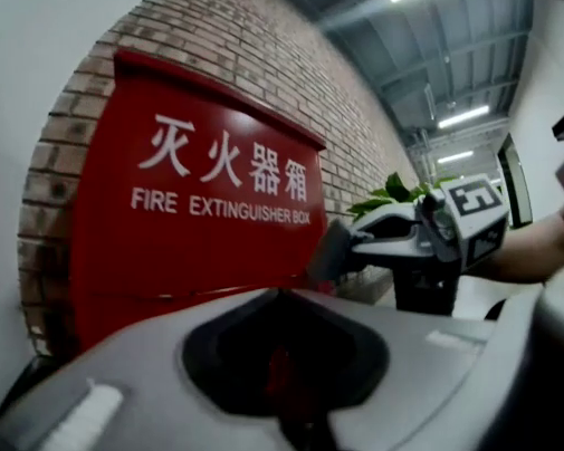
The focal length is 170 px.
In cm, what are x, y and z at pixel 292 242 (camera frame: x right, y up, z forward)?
(1.5, -2.5, 24.2)

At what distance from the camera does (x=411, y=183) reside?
281.1 cm

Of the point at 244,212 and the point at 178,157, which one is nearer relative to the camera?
the point at 178,157

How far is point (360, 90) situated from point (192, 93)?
1981 millimetres

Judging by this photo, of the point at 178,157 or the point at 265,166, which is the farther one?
the point at 265,166

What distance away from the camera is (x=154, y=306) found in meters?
0.12

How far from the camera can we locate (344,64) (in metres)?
1.25

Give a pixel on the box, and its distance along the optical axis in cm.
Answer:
(199, 248), 15.6 cm

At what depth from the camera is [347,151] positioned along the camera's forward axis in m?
0.87

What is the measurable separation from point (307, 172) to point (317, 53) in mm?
1327

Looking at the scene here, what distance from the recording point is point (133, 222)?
0.12m

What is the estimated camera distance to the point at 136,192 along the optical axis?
0.12 m

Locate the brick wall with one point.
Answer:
[244, 36]

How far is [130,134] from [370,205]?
0.63 m

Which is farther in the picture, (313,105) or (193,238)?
(313,105)

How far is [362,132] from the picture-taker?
112.0 centimetres

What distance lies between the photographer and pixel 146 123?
119 millimetres

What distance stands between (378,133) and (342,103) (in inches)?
31.84

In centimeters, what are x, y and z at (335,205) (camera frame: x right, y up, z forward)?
(23.3, 8.2, 71.5)
